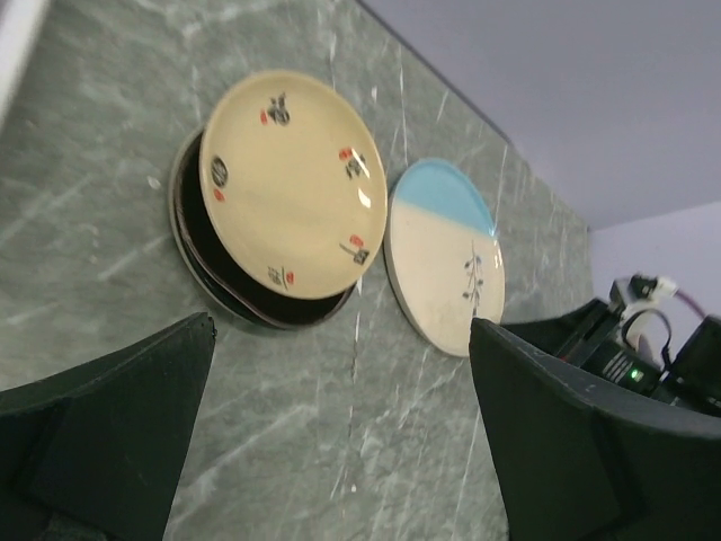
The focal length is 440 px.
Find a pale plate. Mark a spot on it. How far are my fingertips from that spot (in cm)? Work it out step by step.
Where the fingertips would meet: pixel (341, 325), depth ≈ 14.9 cm
Pale plate: pixel (294, 177), depth ≈ 31.1 cm
Forward = object depth - fingertip depth = 31.1 - 14.9 = 16.2 cm
Right of the fingertips ≈ -3.9 cm
Down from the fingertips ≈ -8.5 cm
Total distance = √(forward² + right² + down²) = √(16.2² + (-3.9)² + (-8.5)²) = 18.7 cm
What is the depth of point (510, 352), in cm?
10.9
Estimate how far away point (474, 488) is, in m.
0.44
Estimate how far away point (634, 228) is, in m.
0.83
